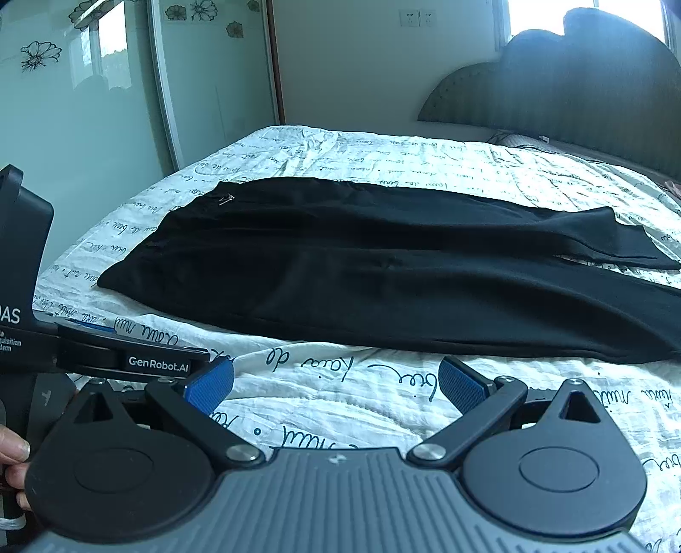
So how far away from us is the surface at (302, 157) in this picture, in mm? 682 millimetres
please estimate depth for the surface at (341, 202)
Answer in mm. 456 millimetres
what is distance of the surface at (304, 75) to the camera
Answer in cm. 147.9 centimetres
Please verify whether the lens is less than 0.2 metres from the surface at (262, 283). no
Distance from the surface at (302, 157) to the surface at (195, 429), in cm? 69.8 centimetres
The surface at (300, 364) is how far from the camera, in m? 0.232 metres
